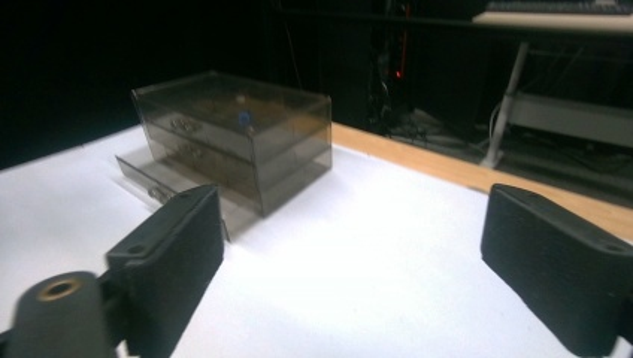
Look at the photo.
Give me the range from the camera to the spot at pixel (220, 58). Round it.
1.33 m

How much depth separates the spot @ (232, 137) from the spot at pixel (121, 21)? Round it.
0.63 m

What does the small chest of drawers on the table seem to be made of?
Tinted see-through plastic

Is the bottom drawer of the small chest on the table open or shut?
The bottom drawer is pulled open.

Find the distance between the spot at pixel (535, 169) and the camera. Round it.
1.65 m

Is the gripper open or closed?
Open

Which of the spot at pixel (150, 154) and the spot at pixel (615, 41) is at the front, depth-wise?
The spot at pixel (150, 154)

